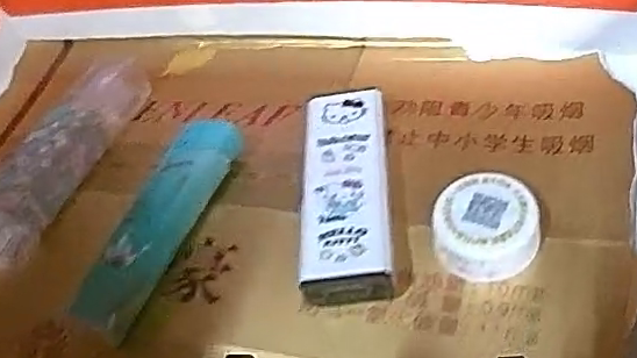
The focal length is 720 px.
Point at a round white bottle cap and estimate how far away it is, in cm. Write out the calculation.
Position in the image: (487, 219)
Endpoints: (432, 227), (541, 227)
Size in the image = 541 − 432 = 109 px
True size ≈ 2.9 cm
Distance from the camera = focal length × true size ÷ size in the image = 720 × 2.9 ÷ 109 = 19.2 cm
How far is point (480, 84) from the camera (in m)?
0.247
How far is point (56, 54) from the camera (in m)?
0.313
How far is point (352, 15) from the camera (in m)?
0.264
